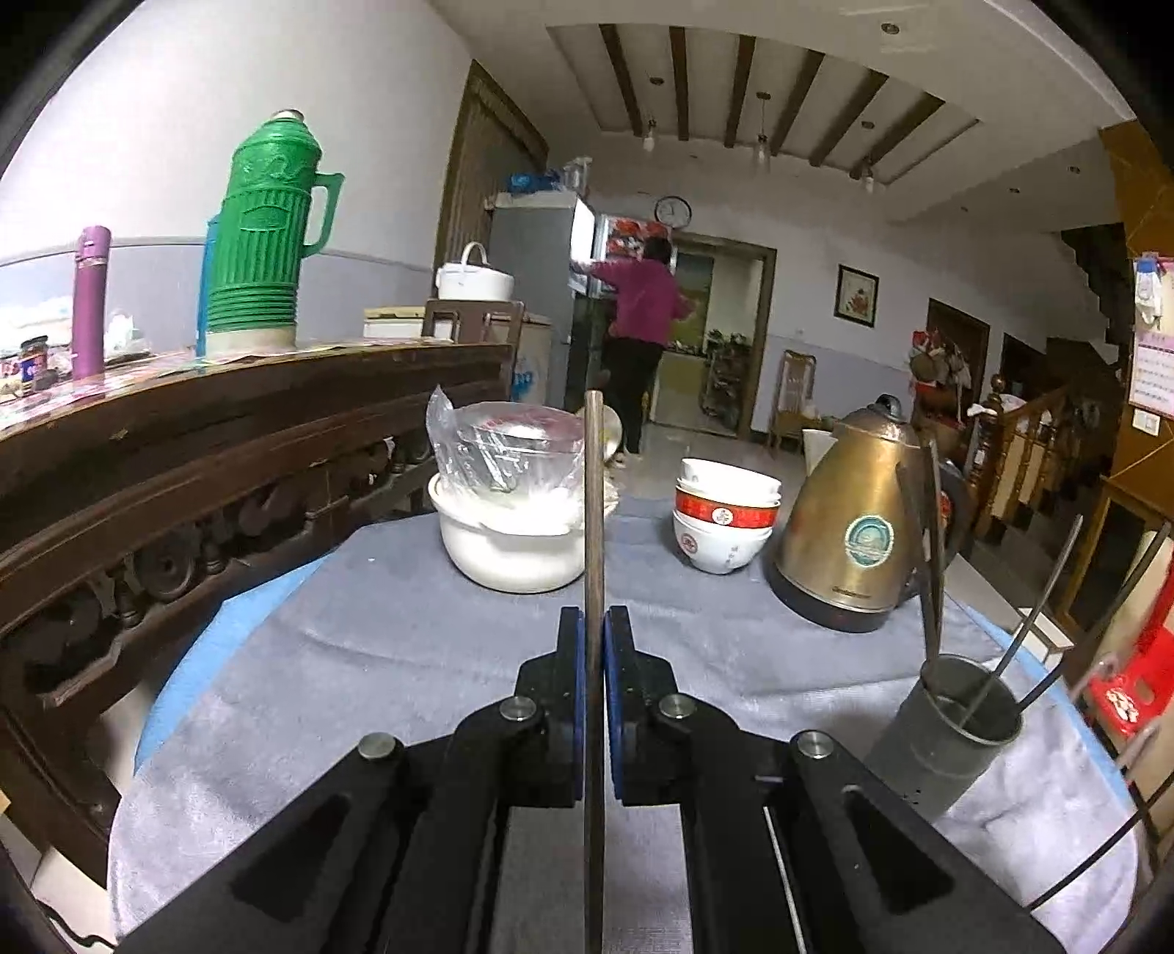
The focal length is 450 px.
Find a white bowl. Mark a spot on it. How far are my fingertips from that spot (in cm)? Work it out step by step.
Where the fingertips would meet: at (584, 621), depth ≈ 13.1 cm
White bowl: at (715, 548), depth ≈ 44.8 cm
Forward = object depth − fingertip depth = 44.8 − 13.1 = 31.7 cm
Right of the fingertips ≈ 13.4 cm
Down from the fingertips ≈ 1.1 cm
Total distance = √(forward² + right² + down²) = √(31.7² + 13.4² + 1.1²) = 34.4 cm
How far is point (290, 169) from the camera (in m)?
0.32
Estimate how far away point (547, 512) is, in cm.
35.9
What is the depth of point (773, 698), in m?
0.30
